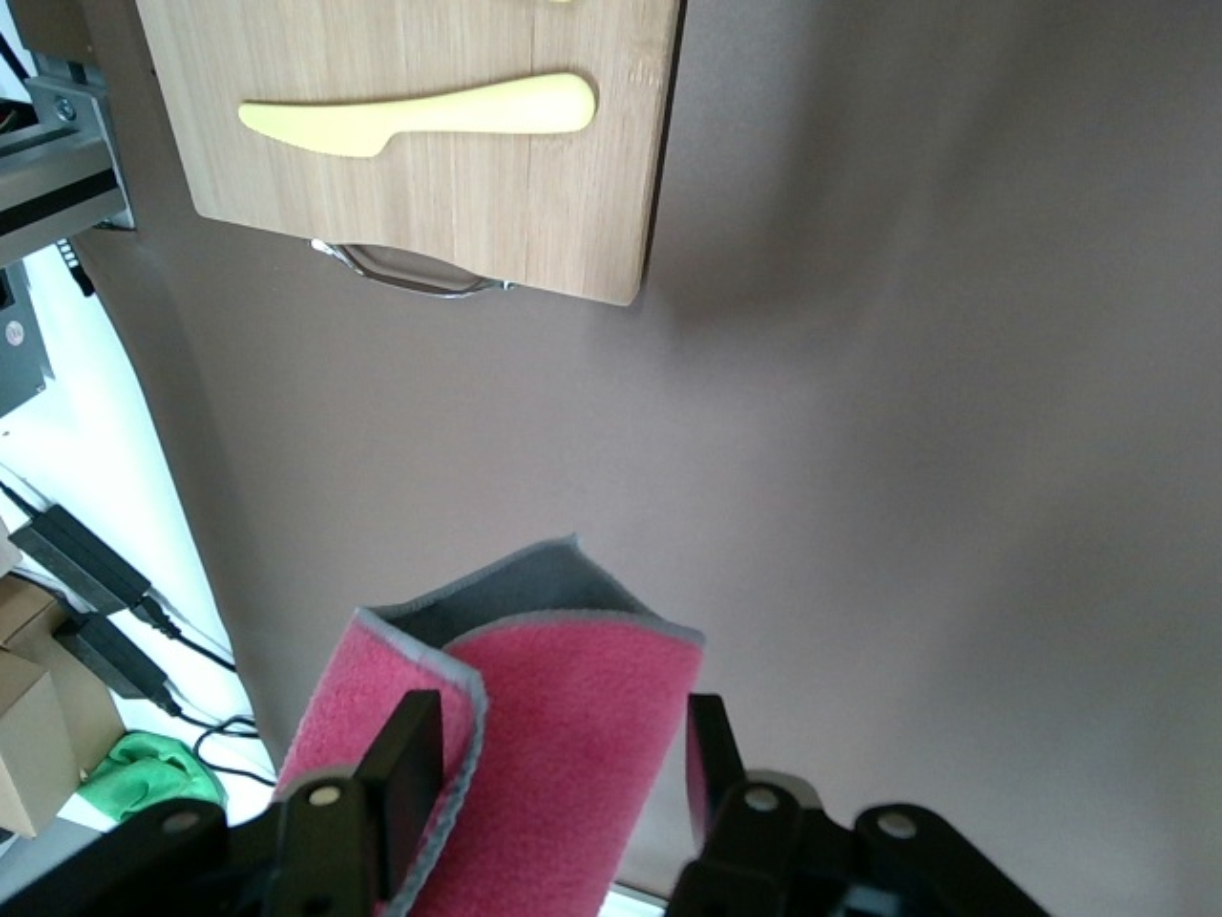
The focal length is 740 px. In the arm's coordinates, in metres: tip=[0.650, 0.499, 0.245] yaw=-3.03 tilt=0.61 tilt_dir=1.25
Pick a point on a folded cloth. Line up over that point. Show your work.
Folded cloth: at (556, 747)
Spot straight below the gripper: (567, 730)
Error right in the picture ~ -0.001 m
Error up in the picture ~ 0.000 m
Picture right, in the arm's axes = (cos(yaw), sin(yaw)) = (cos(-3.03), sin(-3.03)) = (-0.994, -0.111)
Picture up, in the arm's axes = (-sin(yaw), cos(yaw)) = (0.111, -0.994)
Move = error right * picture right + error up * picture up = -0.001 * (-0.994, -0.111) + 0.000 * (0.111, -0.994) = (0.001, 0.000) m
Goal = tip + move = (0.650, 0.499) + (0.001, 0.000) = (0.651, 0.499) m
Length of the move = sqrt(0.001**2 + 0.000**2) = 0.001 m
Lined up before moving (within 0.02 m)? 0.001 < 0.02, so yes
